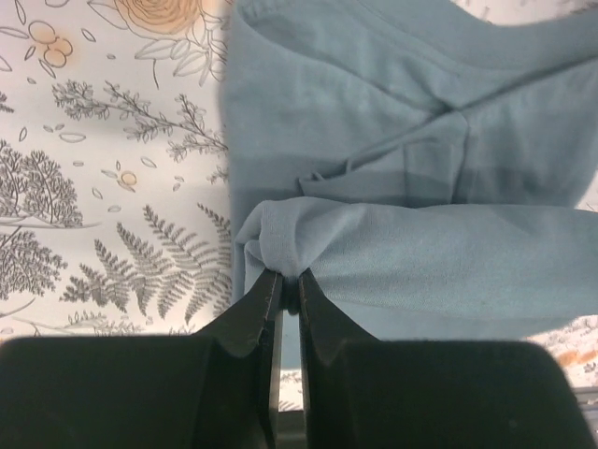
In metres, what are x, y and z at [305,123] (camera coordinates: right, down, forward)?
(0.007, -0.055, 0.195)

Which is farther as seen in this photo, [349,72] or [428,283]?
[349,72]

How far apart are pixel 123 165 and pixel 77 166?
2.2 centimetres

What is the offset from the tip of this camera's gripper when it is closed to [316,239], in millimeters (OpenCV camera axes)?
(11, -13, -11)

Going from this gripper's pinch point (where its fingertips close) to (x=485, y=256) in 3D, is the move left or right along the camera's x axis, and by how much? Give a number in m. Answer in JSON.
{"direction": "right", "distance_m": 0.084}

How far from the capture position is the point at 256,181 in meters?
0.205

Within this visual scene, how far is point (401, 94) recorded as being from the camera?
0.196m

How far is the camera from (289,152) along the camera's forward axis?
0.200 meters

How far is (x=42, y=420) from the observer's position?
0.030 meters

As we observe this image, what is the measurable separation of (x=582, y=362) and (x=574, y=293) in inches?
16.18

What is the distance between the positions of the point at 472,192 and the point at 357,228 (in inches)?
5.06

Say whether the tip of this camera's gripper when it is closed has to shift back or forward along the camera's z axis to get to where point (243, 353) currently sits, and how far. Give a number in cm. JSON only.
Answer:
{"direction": "back", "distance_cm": 8.8}

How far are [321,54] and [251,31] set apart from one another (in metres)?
0.036

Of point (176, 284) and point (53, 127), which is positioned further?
point (176, 284)

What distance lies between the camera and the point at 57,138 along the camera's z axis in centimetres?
17.4

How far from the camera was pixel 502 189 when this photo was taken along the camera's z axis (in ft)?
0.790

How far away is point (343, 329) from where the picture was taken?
82 mm

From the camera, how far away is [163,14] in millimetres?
155

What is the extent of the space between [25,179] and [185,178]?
7.8 cm

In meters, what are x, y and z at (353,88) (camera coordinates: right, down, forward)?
(0.032, -0.072, 0.188)

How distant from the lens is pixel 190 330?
10.67 inches

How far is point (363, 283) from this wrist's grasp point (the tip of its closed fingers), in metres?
0.031

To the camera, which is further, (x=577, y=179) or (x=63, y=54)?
(x=577, y=179)

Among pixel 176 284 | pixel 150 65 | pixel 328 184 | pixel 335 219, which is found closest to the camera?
pixel 335 219

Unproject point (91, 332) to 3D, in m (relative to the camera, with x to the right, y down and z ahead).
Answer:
(-0.139, 0.072, 0.251)

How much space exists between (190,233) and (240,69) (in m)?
0.100

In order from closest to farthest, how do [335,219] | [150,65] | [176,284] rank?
[335,219] < [150,65] < [176,284]
